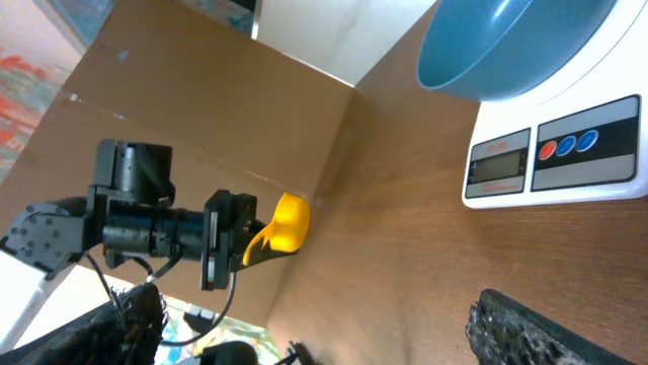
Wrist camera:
[INFO] the yellow scoop left/right of gripper: left
[INFO] the scale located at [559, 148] left/right of gripper: right
[INFO] forward distance from the fingertips along the gripper's pointing direction to the yellow scoop: 9 inches
